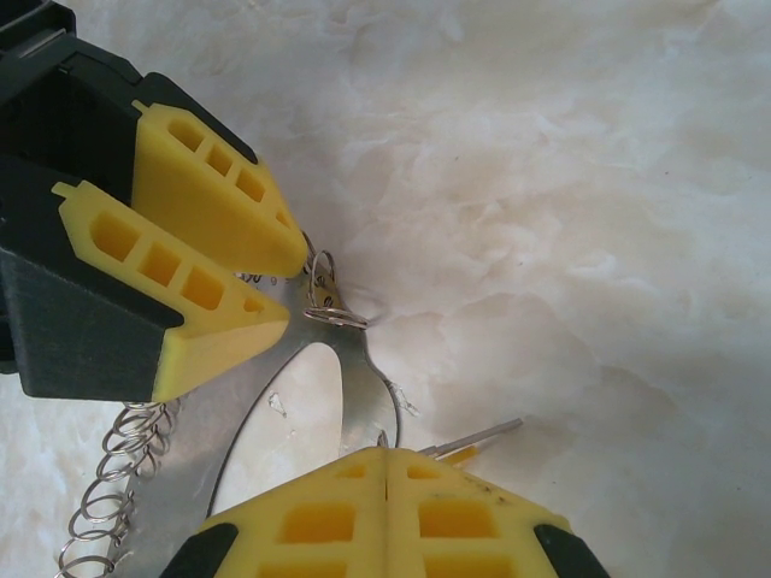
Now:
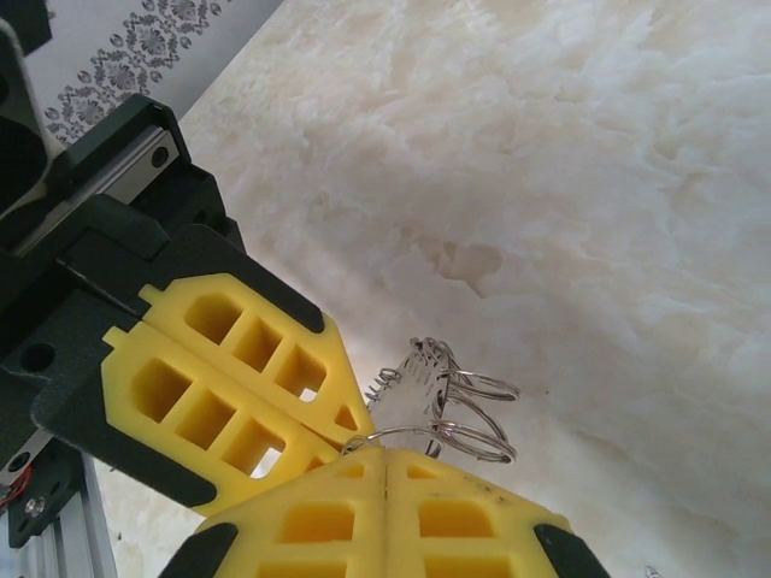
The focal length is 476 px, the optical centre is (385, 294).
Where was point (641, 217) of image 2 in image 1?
[329, 82]
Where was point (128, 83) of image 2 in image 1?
out of view
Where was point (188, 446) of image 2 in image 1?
moved
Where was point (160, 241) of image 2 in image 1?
moved
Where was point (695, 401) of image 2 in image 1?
[394, 220]
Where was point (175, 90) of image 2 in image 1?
out of view
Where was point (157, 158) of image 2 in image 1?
out of view
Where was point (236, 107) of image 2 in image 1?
out of view
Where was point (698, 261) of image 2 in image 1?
[376, 100]
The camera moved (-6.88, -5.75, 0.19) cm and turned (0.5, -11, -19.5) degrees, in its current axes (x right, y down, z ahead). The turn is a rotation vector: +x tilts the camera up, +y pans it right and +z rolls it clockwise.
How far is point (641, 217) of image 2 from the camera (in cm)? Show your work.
In image 1: (329, 82)
Lens distortion: small
Corrected for the turn = (329, 82) rotated by (-0.5, 11, 19.5) degrees = (493, 94)
Shift in x = 493 - 641 = -148 px
Pixels from centre = 493 - 385 = 108 px
Depth = (focal length * move right - pixels from centre * move ahead) / shift = (476 * (-6.88) - 108 * 0.19) / (-148) = (-3274.88 - 20.52) / (-148) = -3295.4 / (-148) = 22.3 cm
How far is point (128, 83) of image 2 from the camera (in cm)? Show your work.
In image 1: out of view, so can't triangulate
Depth ~ 59.8 cm
